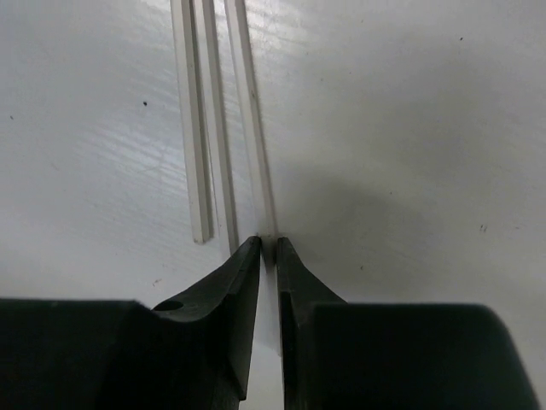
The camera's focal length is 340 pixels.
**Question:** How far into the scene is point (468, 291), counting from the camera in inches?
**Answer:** 5.8 inches.

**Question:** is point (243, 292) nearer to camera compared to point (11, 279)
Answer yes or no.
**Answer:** Yes.

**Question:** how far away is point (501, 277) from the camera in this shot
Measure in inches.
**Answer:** 5.6 inches.

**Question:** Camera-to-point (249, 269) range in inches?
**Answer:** 4.5 inches.

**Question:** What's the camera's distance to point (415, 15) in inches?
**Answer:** 4.4 inches.

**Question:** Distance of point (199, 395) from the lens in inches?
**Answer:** 2.4 inches.

